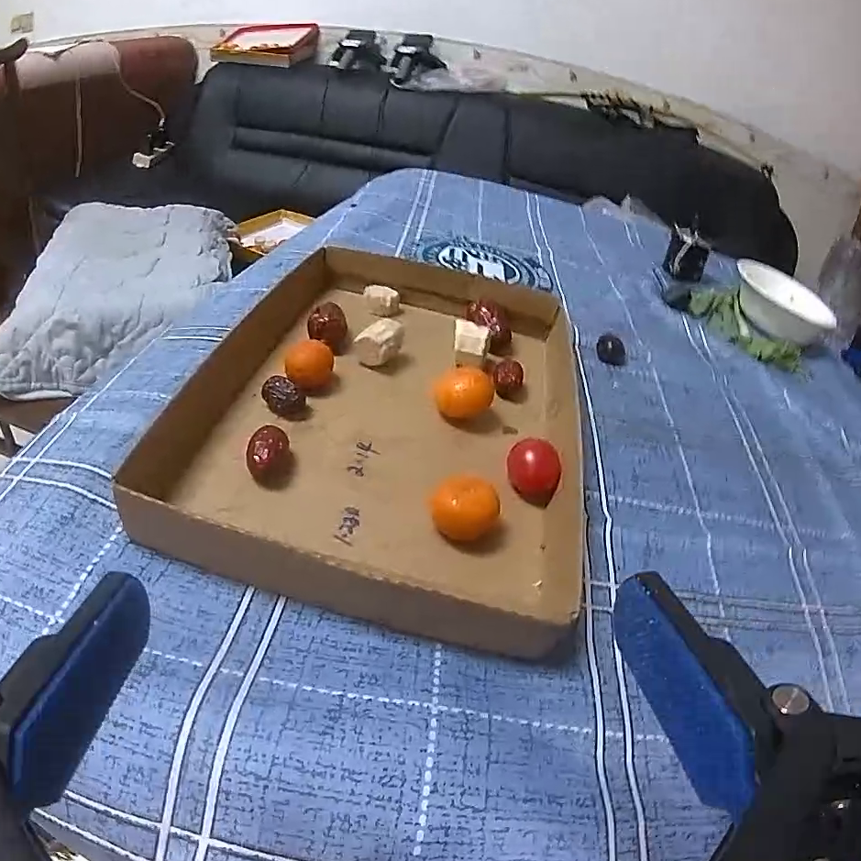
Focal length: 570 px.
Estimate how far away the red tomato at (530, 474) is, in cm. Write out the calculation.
Physical span ≈ 3.4 cm
Edges: (522, 499), (544, 439)
Apparent span = √((544 − 522)² + (499 − 439)²) = 64 px
Depth = focal length × physical span ÷ apparent span = 570 × 3.4 ÷ 64 = 30.3 cm
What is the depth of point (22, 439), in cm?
76.0
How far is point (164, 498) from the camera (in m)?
0.259
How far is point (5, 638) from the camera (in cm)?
17.8
